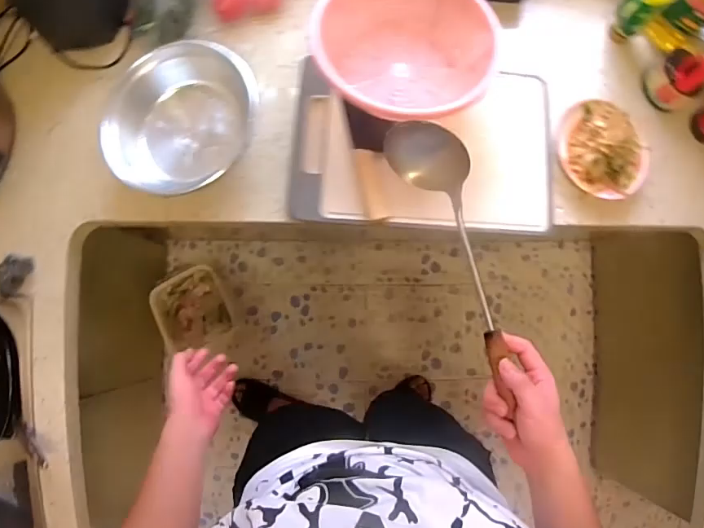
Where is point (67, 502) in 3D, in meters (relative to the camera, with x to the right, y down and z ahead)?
(-0.506, 0.437, 0.723)

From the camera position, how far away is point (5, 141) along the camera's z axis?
0.772 meters

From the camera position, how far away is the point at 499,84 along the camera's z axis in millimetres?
836

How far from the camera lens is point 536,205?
0.784 meters

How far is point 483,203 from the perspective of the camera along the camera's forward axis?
82.1 cm

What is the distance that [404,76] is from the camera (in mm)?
821

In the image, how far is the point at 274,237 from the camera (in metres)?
1.607

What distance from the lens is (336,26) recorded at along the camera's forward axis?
81.2 centimetres

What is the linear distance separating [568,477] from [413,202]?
1.542 ft

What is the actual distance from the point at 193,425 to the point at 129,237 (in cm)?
90.7

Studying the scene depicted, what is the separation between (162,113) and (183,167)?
0.110 m

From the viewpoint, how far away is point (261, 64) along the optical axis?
851 millimetres

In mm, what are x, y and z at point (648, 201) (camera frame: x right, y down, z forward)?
(548, -106, 811)

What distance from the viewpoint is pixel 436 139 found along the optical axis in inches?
19.30

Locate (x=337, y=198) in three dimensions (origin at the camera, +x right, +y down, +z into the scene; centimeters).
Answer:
(-2.3, -10.1, 78.3)

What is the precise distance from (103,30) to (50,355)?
630 mm
